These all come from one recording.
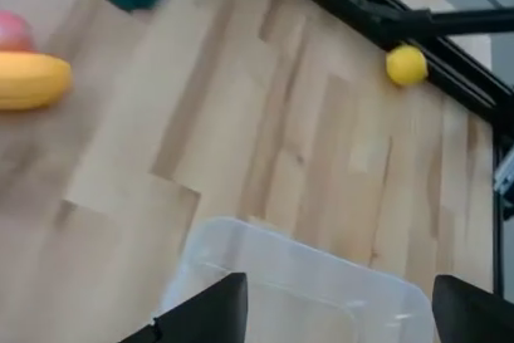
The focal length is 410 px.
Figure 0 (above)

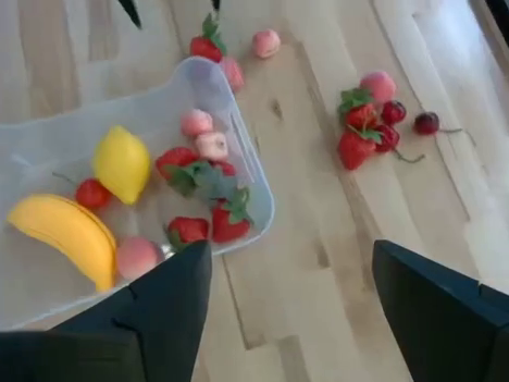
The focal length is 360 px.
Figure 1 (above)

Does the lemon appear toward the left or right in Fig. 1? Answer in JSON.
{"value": "left"}
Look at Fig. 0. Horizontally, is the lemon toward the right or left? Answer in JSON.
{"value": "right"}
